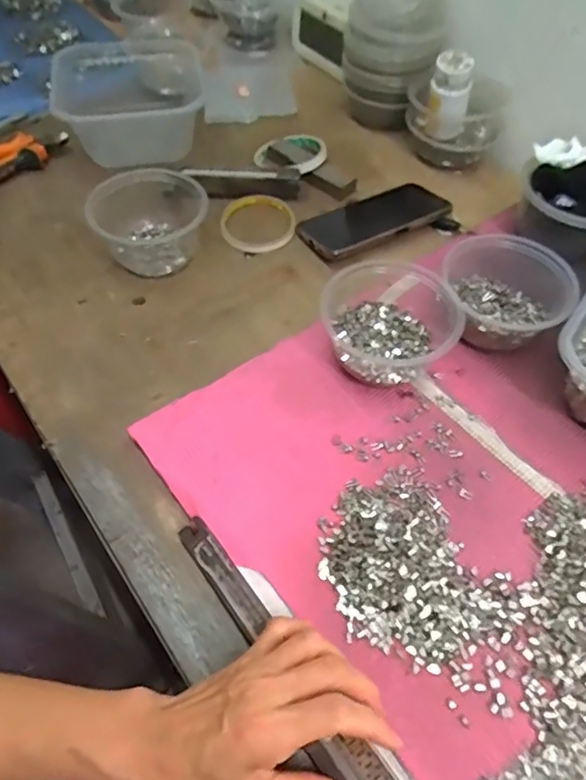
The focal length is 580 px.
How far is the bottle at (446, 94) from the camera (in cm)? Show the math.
Edges: (458, 49), (439, 139)
True size ≈ 10.4 cm
Apparent size = sqrt((458 - 439)^2 + (139 - 49)^2) = 92 px
Depth = focal length * true size / apparent size = 580 * 10.4 / 92 = 65.6 cm
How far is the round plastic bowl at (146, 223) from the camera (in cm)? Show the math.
Edges: (83, 210), (208, 210)
True size ≈ 12.7 cm
Apparent size = 208 - 83 = 125 px
Depth = focal length * true size / apparent size = 580 * 12.7 / 125 = 58.9 cm
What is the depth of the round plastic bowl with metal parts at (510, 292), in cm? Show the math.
Edges: (444, 279), (577, 279)
True size ≈ 12.1 cm
Apparent size = 577 - 444 = 133 px
Depth = focal length * true size / apparent size = 580 * 12.1 / 133 = 52.8 cm
